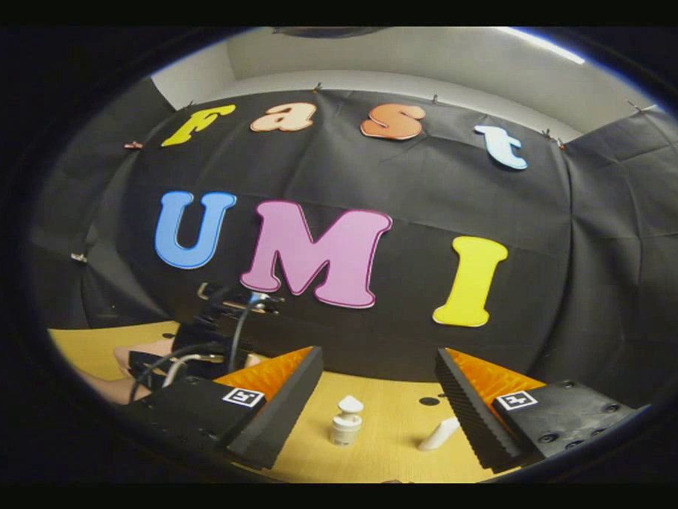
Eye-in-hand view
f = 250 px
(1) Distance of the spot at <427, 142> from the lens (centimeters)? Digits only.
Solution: 60.2
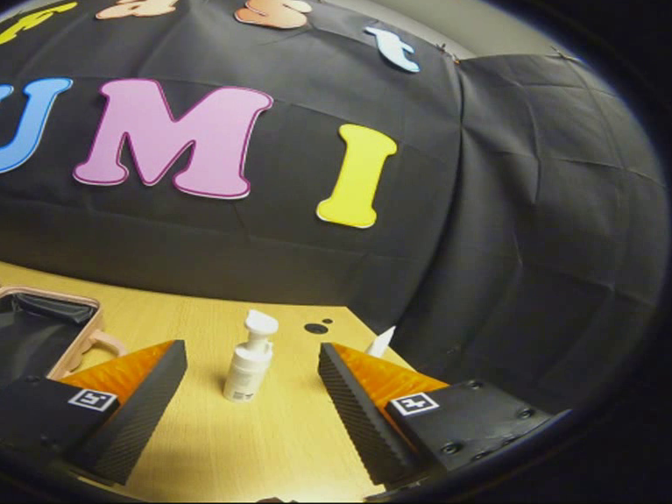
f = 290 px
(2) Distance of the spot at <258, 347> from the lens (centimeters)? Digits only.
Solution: 28.3
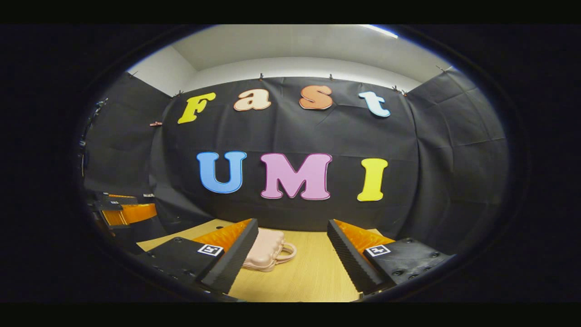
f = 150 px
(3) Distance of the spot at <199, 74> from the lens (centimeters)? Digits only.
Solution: 86.9
